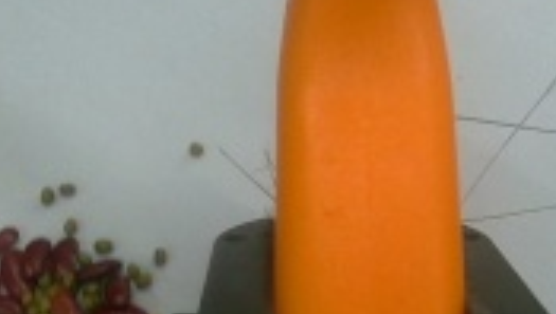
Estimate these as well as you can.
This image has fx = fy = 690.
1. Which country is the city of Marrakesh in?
Marrakesh is in Morocco.
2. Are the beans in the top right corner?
No, they're at the bottom left.
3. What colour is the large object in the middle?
The large object in the middle is orange.
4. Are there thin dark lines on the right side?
Yes, there are.
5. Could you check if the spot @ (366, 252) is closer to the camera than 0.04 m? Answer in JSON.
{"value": false}
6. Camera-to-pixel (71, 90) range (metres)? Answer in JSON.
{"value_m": 0.238}
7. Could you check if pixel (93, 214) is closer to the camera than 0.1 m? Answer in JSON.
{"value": false}
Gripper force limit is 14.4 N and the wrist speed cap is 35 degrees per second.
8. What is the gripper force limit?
The gripper force limit is 14.4 N.
